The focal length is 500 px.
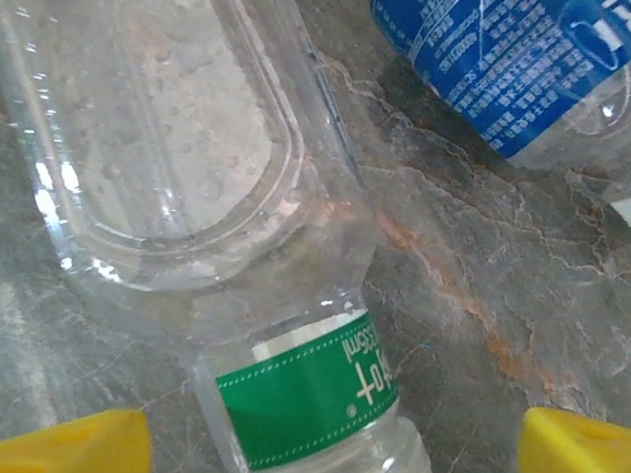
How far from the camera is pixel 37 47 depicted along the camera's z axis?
9.4cm

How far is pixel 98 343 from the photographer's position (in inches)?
5.56

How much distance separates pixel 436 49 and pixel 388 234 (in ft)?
0.180

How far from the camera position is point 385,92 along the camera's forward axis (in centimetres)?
13.9

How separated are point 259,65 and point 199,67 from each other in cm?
1.2

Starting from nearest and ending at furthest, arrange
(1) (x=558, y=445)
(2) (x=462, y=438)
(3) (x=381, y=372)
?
(1) (x=558, y=445) < (3) (x=381, y=372) < (2) (x=462, y=438)

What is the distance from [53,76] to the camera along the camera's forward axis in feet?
0.304

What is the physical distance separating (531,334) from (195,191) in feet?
0.312

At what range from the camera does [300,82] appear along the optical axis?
0.096 m

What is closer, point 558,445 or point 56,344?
point 558,445

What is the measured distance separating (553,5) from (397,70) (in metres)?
0.061

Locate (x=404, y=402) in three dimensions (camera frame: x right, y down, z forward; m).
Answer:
(0.024, 0.045, 0.131)

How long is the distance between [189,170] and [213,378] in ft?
0.126

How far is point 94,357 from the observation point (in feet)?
0.463

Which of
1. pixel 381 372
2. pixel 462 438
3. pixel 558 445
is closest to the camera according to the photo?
pixel 558 445

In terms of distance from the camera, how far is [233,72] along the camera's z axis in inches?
3.75

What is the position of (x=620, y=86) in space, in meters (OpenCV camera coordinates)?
(0.052, -0.026, 0.083)

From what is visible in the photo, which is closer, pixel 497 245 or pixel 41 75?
pixel 41 75

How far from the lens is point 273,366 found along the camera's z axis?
3.45 inches

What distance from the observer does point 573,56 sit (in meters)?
0.082

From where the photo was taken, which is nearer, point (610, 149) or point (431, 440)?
point (610, 149)

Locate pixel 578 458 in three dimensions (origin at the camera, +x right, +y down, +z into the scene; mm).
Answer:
(39, 33, 71)
